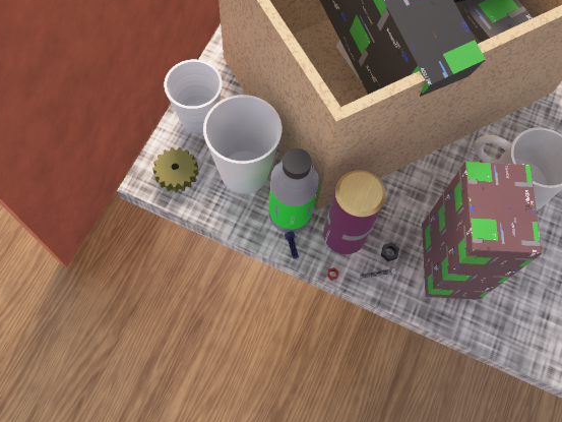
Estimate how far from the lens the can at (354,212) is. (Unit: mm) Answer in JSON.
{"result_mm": 635}
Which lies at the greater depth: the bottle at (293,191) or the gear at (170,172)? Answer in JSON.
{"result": "gear"}
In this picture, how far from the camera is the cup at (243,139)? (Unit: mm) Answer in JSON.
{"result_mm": 780}
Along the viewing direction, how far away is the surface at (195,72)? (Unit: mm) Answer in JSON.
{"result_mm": 778}
